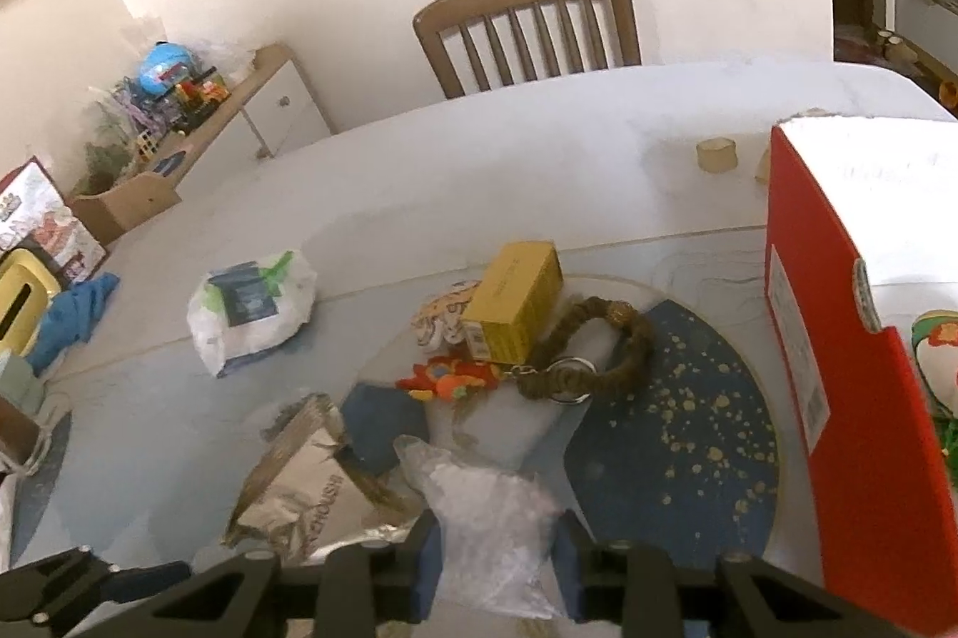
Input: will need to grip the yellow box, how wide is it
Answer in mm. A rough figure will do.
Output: Something like 42 mm.
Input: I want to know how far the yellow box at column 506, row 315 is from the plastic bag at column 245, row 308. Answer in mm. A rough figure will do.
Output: I get 217 mm.
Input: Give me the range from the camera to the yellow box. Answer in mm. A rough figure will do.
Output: About 265 mm.
